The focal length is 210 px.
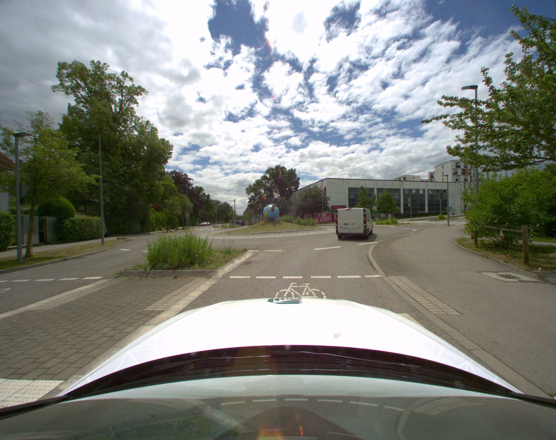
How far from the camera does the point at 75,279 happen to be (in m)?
5.78

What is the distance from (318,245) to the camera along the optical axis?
10.6 m

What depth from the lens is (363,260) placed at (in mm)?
7026

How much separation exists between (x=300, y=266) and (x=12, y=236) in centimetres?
1800

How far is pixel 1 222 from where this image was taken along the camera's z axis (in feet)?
39.4

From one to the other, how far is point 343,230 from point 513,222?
22.7 feet

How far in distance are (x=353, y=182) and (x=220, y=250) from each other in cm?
4660

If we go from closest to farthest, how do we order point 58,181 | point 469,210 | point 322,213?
point 469,210
point 58,181
point 322,213

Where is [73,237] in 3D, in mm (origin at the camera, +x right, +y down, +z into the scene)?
(-17800, 1566, 17742)

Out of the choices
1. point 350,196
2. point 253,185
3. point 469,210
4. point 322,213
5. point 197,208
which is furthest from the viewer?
point 197,208

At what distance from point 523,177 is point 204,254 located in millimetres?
24514

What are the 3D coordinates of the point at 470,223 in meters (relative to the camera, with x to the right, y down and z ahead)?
(7.36, 0.19, 8.13)

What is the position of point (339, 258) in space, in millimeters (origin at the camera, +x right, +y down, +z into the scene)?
(2029, 1392, 7339)

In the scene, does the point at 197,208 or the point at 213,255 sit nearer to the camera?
the point at 213,255

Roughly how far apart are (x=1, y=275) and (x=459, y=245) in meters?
16.1

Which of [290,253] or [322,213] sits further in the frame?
[322,213]

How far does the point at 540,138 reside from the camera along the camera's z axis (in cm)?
577

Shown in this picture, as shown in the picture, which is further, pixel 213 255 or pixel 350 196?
pixel 350 196

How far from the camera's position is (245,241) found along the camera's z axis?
43.8ft

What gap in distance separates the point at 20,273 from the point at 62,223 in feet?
44.8

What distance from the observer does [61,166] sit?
31.1 feet

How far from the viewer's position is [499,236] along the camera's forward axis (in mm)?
7618

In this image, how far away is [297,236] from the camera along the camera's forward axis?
15067mm
